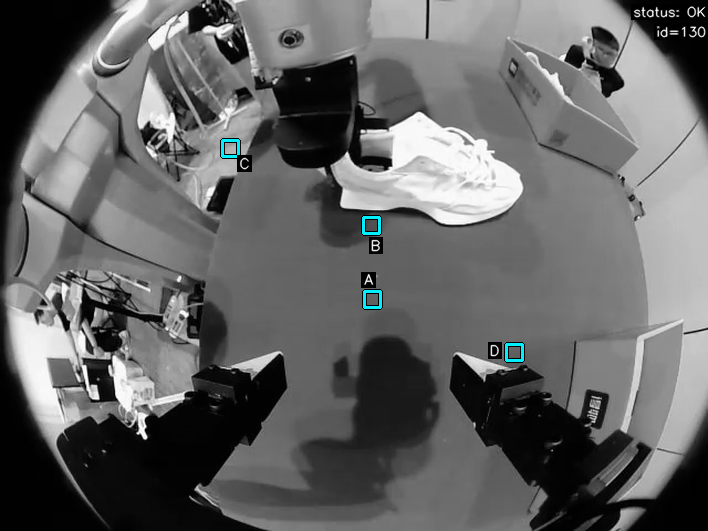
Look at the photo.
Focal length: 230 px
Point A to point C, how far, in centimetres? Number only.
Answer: 199.0
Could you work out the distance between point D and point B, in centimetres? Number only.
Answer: 28.4
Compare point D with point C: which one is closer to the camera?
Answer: point D
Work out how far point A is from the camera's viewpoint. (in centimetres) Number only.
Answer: 31.4
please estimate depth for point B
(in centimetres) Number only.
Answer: 34.0
